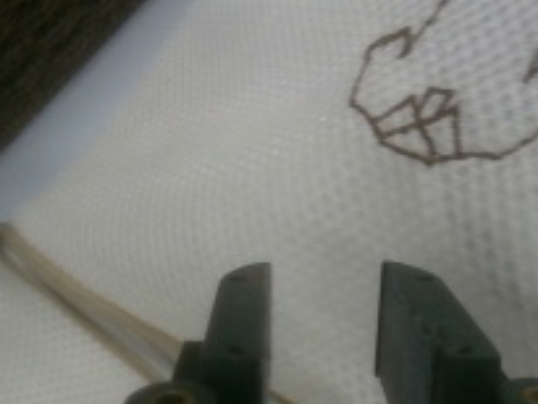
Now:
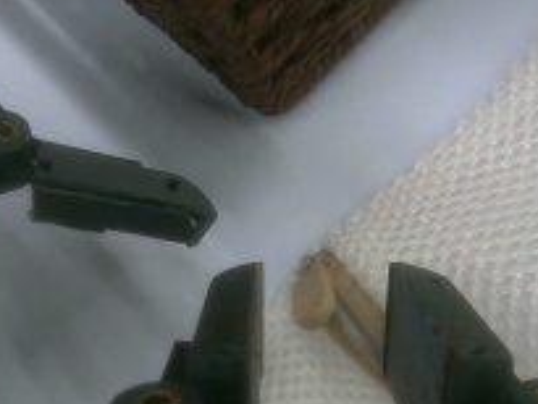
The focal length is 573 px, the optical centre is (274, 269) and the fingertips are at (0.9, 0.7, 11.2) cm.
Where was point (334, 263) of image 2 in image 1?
[17, 236]
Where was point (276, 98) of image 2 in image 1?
out of view
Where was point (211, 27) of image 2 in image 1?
out of view
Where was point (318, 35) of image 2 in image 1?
[5, 98]
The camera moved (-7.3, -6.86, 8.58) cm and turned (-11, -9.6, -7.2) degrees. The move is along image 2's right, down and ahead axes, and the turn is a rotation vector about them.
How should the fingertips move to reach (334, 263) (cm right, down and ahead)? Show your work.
Match in image 1: (17, 236)
Lens distortion: small
Without the rotation = (17, 236) rotated by (11, 9.6, 7.2) degrees = (131, 103)
Disparity in x = 131 - 334 = -203 px
Pixels from centre = 131 - 274 = -143 px
Depth = (focal length · move right - pixels from centre · move ahead) / disparity = (573 · (-7.3) - (-143) · 8.58) / (-203) = (-4182.9 - (-1226.94)) / (-203) = -2955.96 / (-203) = 14.6 cm
Right of the camera = (x - centre x) · depth / focal length = (334 - 274) · 14.6 / 573 = 1.5 cm
Down from the camera = (y - centre y) · depth / focal length = (263 - 269) · 14.6 / 573 = -0.2 cm
Offset = (right, down, depth) - fingertips = (1.5, -0.2, 14.6) - (0.9, 0.7, 11.2) = (0.6, -0.9, 3.4) cm
Is that point where the fingertips would close? no
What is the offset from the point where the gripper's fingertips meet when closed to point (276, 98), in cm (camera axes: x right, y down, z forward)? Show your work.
Match in image 1: out of view, so can't triangulate
Depth ≈ 15.8 cm
Right of the camera = (x - centre x) · depth / focal length = (276 - 274) · 15.8 / 573 = 0.1 cm
Down from the camera = (y - centre y) · depth / focal length = (98 - 269) · 15.8 / 573 = -4.7 cm
Offset = (right, down, depth) - fingertips = (0.1, -4.7, 15.8) - (0.9, 0.7, 11.2) = (-0.8, -5.4, 4.6) cm
Is that point where the fingertips would close? no
